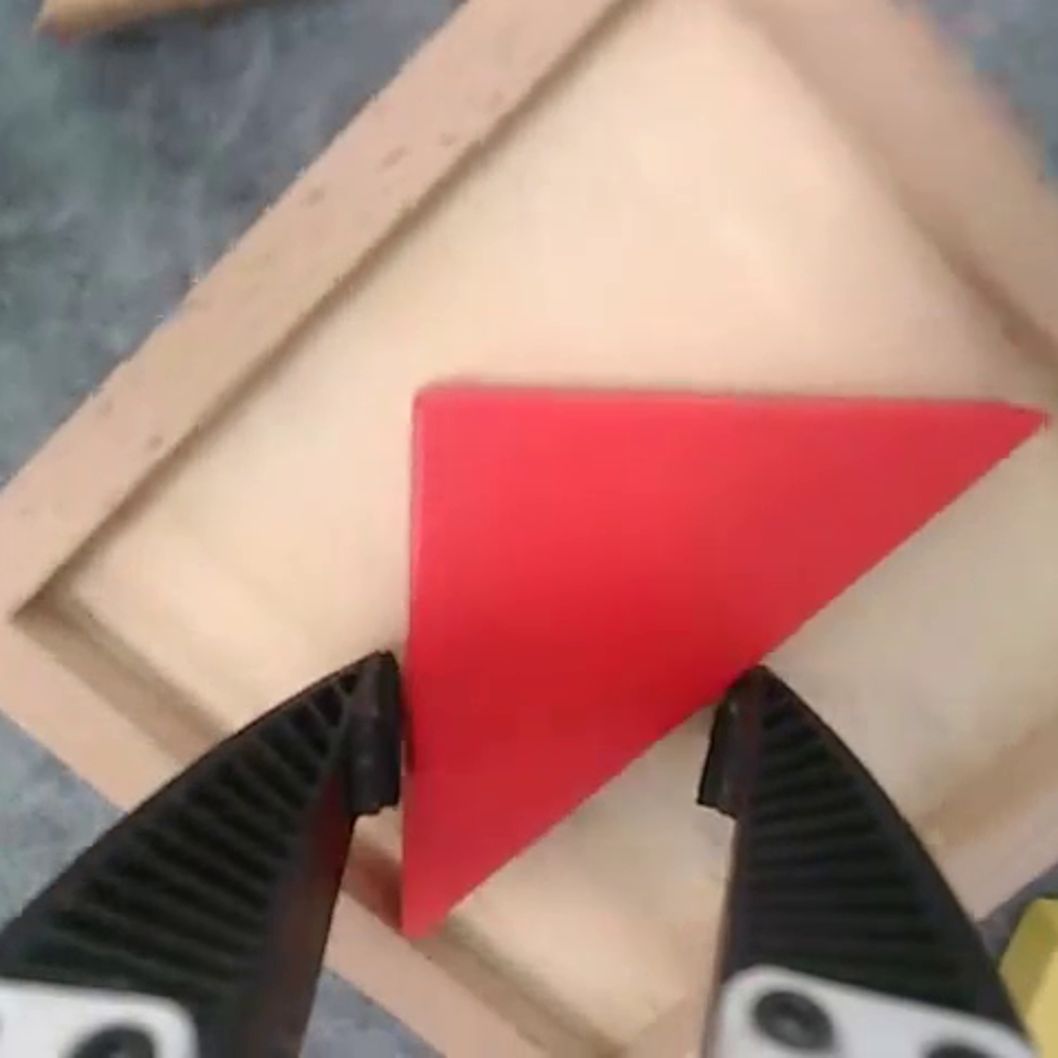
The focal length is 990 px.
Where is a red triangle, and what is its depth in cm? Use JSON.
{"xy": [618, 549], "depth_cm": 12.0}
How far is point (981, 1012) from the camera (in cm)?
7.6
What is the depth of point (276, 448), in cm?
12.4
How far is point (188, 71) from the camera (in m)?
0.111
